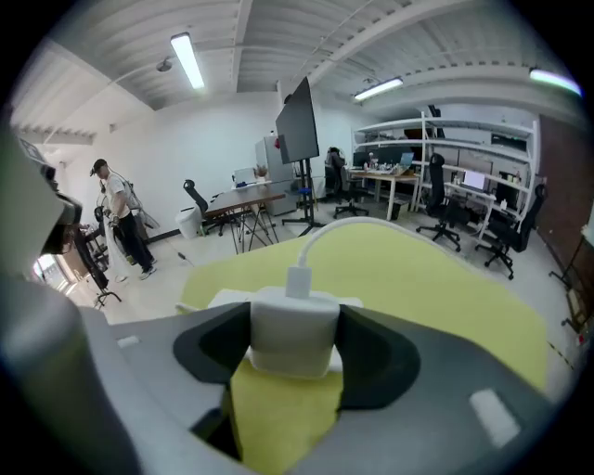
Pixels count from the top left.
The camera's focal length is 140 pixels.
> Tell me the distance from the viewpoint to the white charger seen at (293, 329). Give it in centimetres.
That's 7.0 cm.
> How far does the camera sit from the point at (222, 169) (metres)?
Its depth is about 2.484 m.
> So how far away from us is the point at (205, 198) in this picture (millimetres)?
2561 mm.
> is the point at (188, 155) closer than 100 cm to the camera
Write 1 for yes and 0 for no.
0
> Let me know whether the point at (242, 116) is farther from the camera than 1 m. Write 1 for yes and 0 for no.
1
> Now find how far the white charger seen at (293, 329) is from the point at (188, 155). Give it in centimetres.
Straight line: 333.5 cm.
